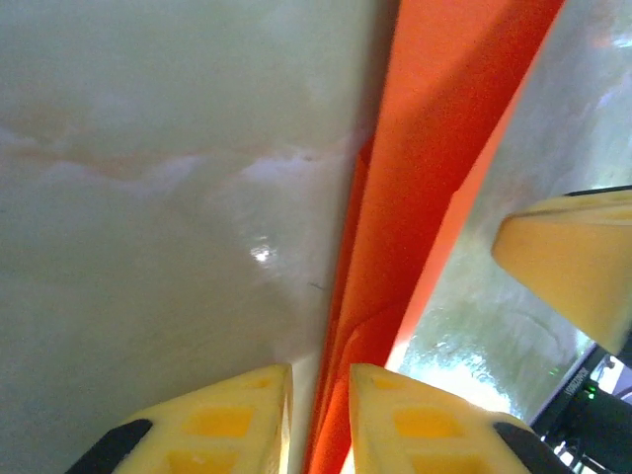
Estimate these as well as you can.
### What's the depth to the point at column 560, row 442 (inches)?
14.2in.

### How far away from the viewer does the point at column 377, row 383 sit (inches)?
3.0in.

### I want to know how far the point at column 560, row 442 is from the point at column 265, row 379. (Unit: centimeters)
40.5cm.

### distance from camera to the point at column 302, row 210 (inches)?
3.2in.

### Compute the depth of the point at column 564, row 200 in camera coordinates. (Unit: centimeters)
13.0cm.

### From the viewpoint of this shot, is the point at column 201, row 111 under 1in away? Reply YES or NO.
NO.

